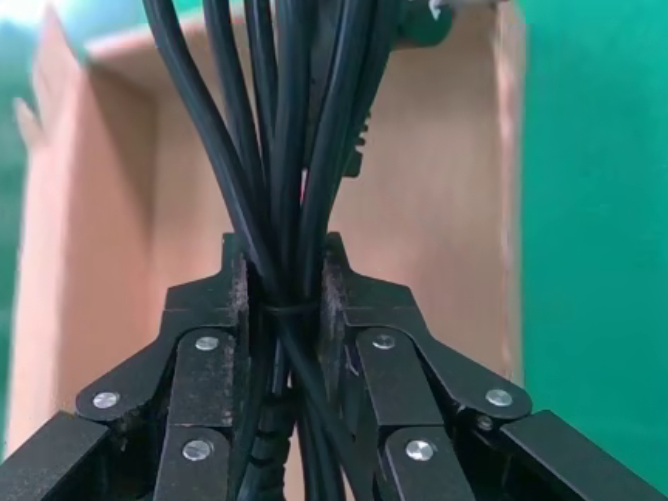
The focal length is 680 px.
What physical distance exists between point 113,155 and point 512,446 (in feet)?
0.756

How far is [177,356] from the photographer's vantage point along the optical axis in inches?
4.49

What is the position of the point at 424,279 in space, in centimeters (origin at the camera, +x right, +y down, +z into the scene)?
(3.1, 1.0, 24.9)

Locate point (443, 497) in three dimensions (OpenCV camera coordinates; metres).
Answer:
(0.014, 0.032, 0.089)

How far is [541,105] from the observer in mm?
245

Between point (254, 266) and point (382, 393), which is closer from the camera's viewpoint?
point (382, 393)

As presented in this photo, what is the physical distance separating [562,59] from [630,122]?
0.105 feet

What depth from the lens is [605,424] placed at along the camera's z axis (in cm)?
23.0

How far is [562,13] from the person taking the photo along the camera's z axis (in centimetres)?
24.5

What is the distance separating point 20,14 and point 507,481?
399 millimetres

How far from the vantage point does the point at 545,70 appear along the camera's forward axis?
0.246 m

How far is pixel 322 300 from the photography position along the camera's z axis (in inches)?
5.86

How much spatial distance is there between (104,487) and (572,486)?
6.7 cm

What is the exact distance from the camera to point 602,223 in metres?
0.235

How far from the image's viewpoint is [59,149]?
26.4cm

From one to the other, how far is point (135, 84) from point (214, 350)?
20.1 cm

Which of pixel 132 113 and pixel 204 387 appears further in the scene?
pixel 132 113

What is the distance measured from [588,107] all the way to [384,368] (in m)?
0.160

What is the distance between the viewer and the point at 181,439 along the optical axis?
0.095 meters

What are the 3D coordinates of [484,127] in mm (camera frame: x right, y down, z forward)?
(51, -42, 241)

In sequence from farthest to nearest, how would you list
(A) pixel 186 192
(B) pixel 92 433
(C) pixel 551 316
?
(A) pixel 186 192 > (C) pixel 551 316 > (B) pixel 92 433

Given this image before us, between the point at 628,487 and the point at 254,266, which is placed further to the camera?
the point at 254,266

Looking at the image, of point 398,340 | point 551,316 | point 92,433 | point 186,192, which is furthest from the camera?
point 186,192
